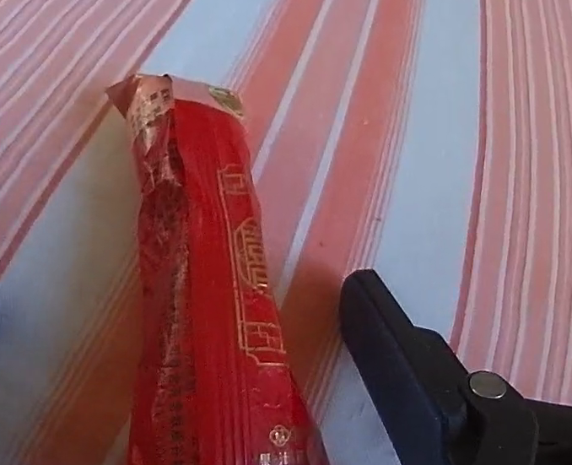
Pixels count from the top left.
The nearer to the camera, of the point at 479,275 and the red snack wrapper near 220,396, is the red snack wrapper near 220,396.
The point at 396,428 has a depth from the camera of 0.092m.
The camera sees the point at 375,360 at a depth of 0.102m.
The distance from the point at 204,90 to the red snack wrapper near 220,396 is 0.071m.
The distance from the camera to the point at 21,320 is 0.107m.
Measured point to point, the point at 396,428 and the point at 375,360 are 0.015m apart.
